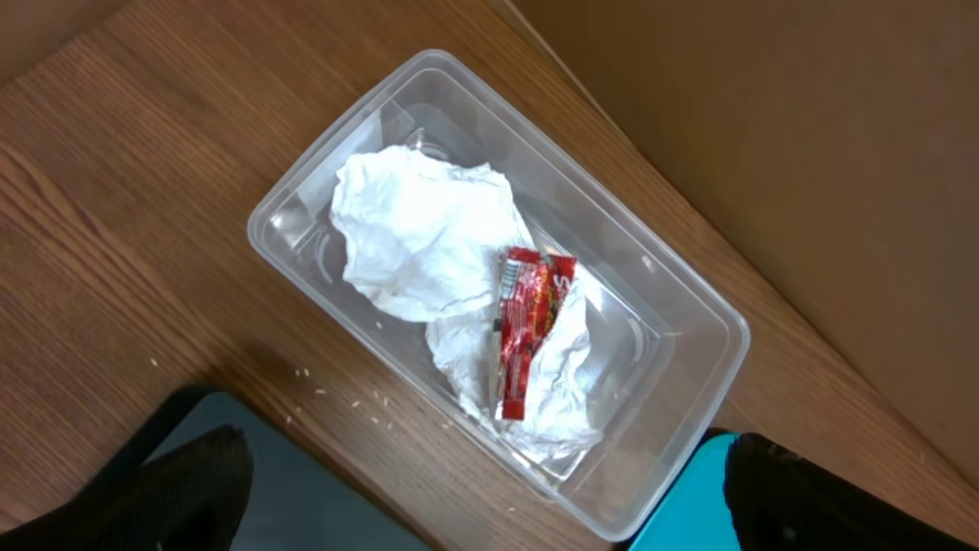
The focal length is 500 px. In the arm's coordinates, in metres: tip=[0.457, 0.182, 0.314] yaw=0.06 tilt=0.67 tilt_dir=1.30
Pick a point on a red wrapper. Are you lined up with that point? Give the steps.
Red wrapper: pixel (539, 274)
Going straight down, the gripper lands at: (388, 383)
Error right in the picture ≈ 0.115 m
Error up in the picture ≈ 0.088 m
Picture right, in the arm's axes = (cos(yaw), sin(yaw)) = (cos(0.06), sin(0.06)) = (0.998, 0.060)
Picture up, in the arm's axes = (-sin(yaw), cos(yaw)) = (-0.060, 0.998)
Move = error right * picture right + error up * picture up = 0.115 * (0.998, 0.060) + 0.088 * (-0.060, 0.998) = (0.109, 0.095) m
Target = tip + move = (0.457, 0.182) + (0.109, 0.095) = (0.566, 0.277) m
Distance to move = sqrt(0.109^2 + 0.095^2) = 0.145 m
Lined up (within 0.02 m)? 0.145 >= 0.02, so no
